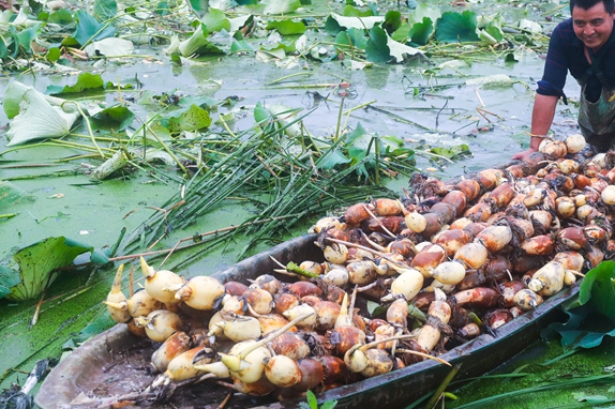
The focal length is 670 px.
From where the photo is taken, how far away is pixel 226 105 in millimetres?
4444

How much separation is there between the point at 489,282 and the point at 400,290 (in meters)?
0.35

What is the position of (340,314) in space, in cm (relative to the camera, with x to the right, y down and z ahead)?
(9, 29, 182)

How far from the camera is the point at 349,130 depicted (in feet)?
12.8

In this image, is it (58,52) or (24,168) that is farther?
(58,52)

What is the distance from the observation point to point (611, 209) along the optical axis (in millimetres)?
2461

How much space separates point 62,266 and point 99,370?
0.85m

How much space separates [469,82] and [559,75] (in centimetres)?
161

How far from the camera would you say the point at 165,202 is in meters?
3.10

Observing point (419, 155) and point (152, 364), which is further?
point (419, 155)

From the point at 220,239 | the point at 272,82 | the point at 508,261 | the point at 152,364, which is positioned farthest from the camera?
the point at 272,82

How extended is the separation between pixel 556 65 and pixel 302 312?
234cm

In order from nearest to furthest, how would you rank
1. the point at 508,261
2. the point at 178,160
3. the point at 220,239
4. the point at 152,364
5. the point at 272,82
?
the point at 152,364 < the point at 508,261 < the point at 220,239 < the point at 178,160 < the point at 272,82

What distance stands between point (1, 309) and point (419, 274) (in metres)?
1.47

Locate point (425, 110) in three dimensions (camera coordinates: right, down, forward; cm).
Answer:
(79, -62, 443)

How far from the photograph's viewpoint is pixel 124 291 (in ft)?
8.28

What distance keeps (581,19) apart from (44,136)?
2911 millimetres

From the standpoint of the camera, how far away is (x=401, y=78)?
521 cm

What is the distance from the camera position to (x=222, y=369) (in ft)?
5.14

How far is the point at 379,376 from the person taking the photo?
65.2 inches

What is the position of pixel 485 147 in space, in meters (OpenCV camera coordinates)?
(1.02, -0.33, 3.83)

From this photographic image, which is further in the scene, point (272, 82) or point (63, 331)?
point (272, 82)

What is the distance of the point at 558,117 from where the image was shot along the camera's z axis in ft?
14.4
